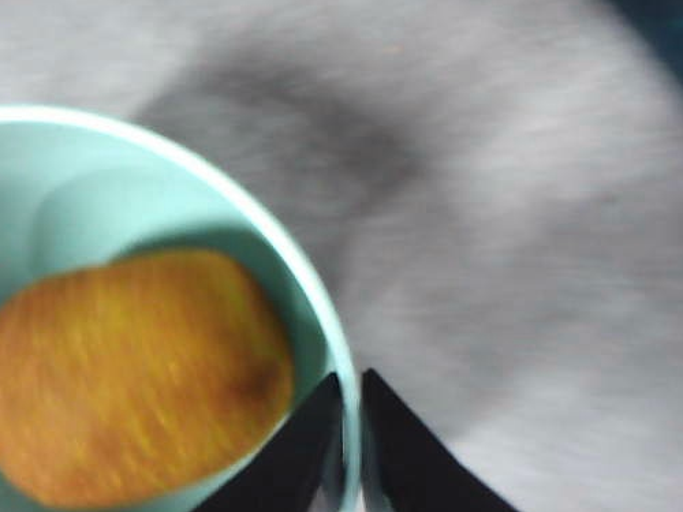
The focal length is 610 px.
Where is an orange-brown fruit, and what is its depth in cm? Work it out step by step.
Location: (127, 376)
Opposite edges: (104, 266), (159, 493)
Apparent size = sqrt((159 - 104)**2 + (493 - 266)**2) = 234 px
Actual size ~ 5.0 cm
Distance from the camera = focal length * actual size / apparent size = 610 * 5.0 / 234 = 13.0 cm
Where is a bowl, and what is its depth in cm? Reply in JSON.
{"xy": [21, 194], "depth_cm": 14.2}
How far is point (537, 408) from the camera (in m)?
0.157
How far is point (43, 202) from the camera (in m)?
0.148
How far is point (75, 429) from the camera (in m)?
0.124
